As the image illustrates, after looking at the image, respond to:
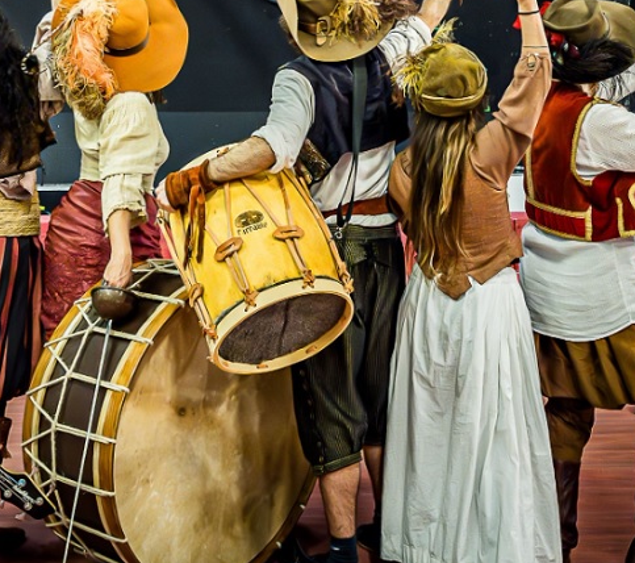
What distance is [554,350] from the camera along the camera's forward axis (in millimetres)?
3003

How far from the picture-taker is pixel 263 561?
123 inches

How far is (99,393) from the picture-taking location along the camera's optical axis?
2734 mm

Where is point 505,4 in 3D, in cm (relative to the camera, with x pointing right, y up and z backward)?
(137, 202, -824)

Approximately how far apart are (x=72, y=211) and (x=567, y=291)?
143 cm

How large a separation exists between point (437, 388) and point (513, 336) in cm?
24

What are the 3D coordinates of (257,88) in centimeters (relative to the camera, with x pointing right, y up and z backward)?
(-44, 140, -813)

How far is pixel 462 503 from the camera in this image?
2797mm

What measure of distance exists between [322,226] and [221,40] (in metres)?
5.64

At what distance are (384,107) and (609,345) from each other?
84 cm

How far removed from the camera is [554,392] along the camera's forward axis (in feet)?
9.81

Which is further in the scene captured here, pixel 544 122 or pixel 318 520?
pixel 318 520

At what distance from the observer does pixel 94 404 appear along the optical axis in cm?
271

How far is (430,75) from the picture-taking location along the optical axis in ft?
8.89

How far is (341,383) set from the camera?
9.71 feet

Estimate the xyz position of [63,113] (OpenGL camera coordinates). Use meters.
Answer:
(-1.82, 1.20, -7.95)

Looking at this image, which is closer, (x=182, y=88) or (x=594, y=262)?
(x=594, y=262)

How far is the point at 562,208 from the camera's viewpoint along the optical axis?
9.68 feet

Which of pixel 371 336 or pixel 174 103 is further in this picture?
pixel 174 103

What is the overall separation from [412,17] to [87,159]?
3.38ft

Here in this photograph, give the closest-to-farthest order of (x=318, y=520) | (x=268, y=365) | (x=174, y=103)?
1. (x=268, y=365)
2. (x=318, y=520)
3. (x=174, y=103)

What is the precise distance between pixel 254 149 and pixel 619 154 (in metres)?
0.92

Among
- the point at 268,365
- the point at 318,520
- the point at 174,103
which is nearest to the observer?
the point at 268,365
